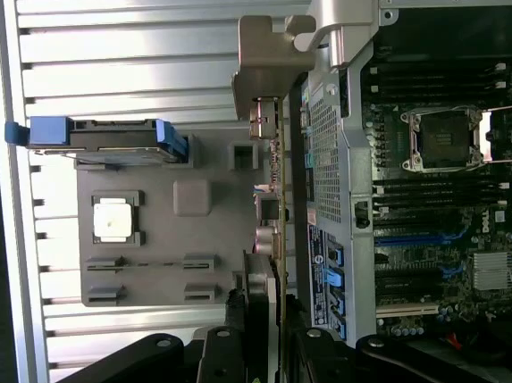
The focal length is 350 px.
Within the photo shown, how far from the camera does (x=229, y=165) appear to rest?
1.258ft

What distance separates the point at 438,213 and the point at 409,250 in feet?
0.182

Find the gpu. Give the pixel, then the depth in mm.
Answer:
[271, 205], 149 mm

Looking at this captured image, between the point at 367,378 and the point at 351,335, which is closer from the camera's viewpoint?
the point at 367,378

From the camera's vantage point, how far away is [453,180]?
41.8cm

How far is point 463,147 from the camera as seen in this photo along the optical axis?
0.417 metres

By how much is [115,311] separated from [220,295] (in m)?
0.131

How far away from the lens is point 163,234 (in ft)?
1.353

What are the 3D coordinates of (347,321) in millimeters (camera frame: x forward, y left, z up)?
(278, -73, -104)

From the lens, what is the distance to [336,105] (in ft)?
0.928

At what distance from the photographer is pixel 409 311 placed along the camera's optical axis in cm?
40.6

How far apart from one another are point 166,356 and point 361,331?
20.7 cm

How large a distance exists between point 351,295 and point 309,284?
152mm

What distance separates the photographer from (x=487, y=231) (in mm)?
423

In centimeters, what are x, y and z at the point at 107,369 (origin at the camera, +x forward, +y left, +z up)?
(8.4, 3.6, -4.4)

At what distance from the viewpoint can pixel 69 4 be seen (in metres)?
0.410

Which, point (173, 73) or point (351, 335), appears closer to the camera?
point (351, 335)

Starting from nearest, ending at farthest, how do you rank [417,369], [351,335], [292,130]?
[417,369], [351,335], [292,130]
